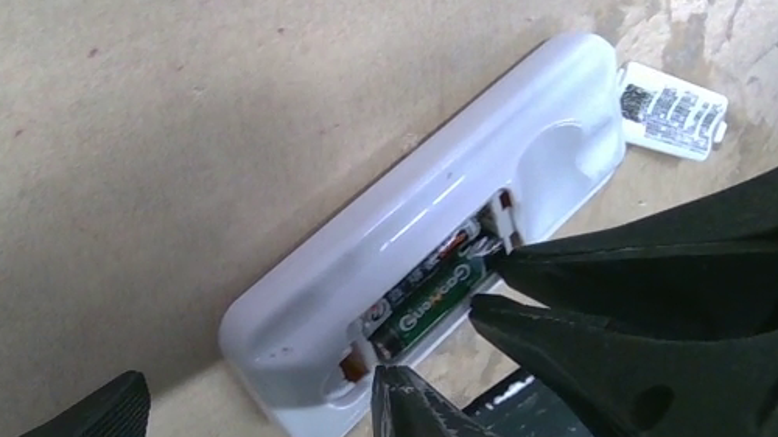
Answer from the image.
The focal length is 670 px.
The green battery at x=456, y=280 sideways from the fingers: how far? right 0.047 meters
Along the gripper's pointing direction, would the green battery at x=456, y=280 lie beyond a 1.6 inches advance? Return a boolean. false
